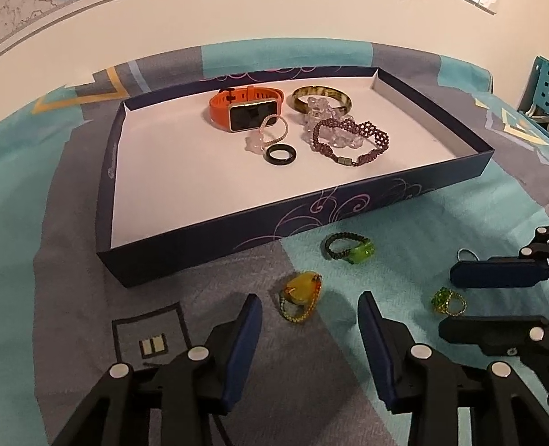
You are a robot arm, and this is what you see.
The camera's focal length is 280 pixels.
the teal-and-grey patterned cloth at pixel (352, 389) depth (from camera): 10.2 cm
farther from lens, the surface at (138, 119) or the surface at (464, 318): The surface at (138, 119)
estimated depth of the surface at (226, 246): 14.0 cm
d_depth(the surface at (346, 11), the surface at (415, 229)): 14.6 cm
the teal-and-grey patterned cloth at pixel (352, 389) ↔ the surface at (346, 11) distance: 43.9 cm
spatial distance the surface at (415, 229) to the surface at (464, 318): 7.5 cm
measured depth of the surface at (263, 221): 13.7 cm
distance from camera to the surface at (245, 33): 30.0 cm
